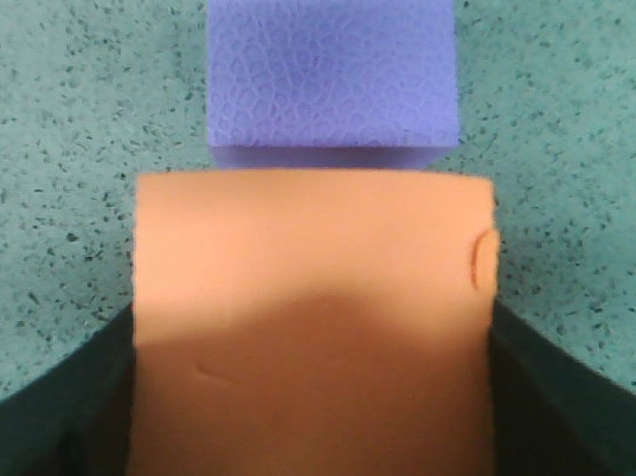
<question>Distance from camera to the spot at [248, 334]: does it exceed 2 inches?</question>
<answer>Yes</answer>
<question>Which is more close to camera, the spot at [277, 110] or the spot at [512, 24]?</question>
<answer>The spot at [277, 110]</answer>
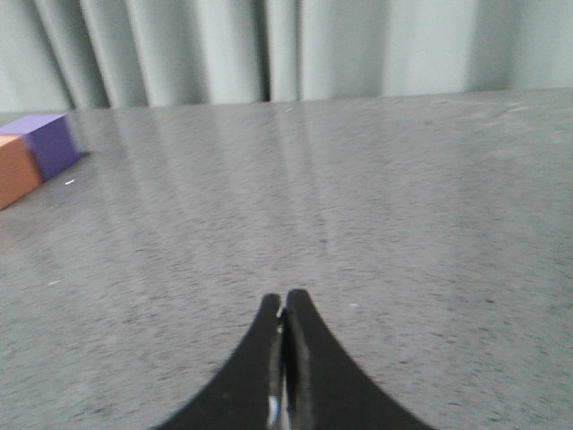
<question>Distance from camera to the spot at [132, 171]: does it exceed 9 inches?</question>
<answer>Yes</answer>
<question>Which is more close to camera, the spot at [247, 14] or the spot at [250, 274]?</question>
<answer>The spot at [250, 274]</answer>
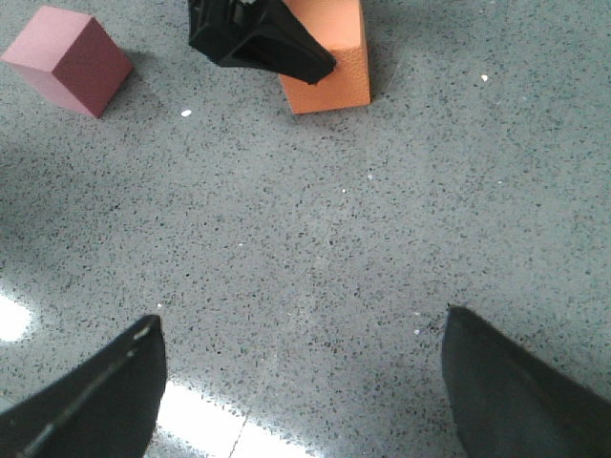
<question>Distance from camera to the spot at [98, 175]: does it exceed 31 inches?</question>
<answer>No</answer>
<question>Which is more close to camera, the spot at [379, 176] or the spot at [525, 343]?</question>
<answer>The spot at [525, 343]</answer>
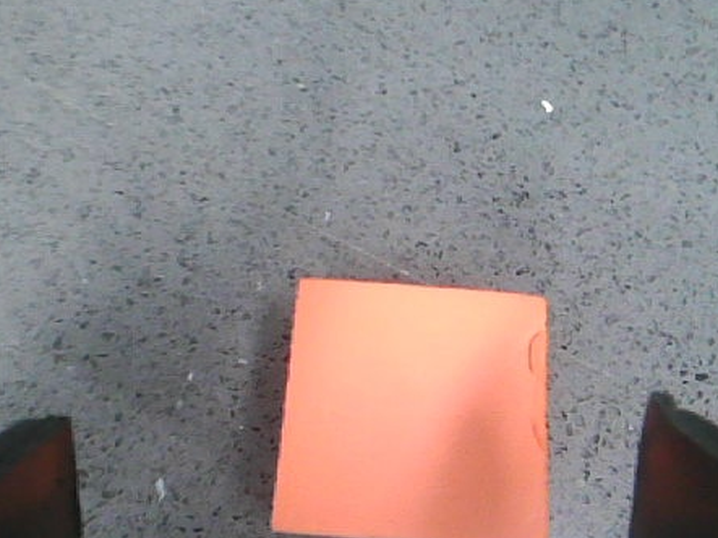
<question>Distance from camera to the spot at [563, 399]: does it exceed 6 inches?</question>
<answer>Yes</answer>
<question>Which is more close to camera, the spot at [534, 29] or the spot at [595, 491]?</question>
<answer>The spot at [595, 491]</answer>
